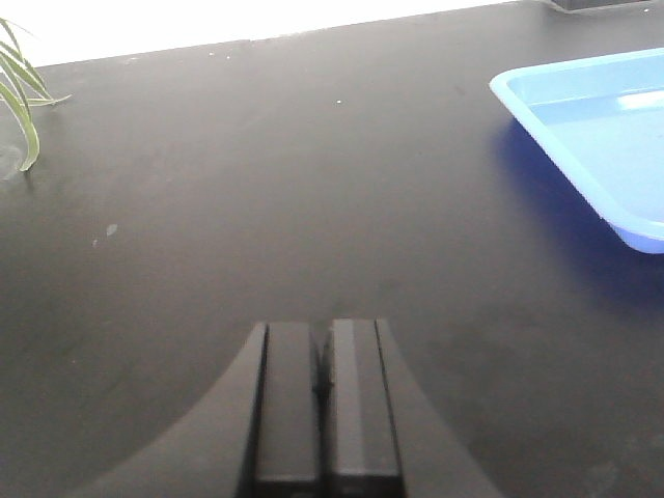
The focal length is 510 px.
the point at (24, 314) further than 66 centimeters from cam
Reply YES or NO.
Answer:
NO
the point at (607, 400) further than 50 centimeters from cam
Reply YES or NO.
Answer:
NO
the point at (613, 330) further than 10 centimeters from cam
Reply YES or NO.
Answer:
YES
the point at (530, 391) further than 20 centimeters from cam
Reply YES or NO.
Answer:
YES
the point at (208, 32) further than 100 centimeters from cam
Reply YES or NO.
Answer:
NO
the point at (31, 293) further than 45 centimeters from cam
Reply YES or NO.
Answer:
NO
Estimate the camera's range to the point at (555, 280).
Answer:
29.5 centimeters
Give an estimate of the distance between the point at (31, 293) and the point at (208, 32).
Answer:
55.8 centimeters
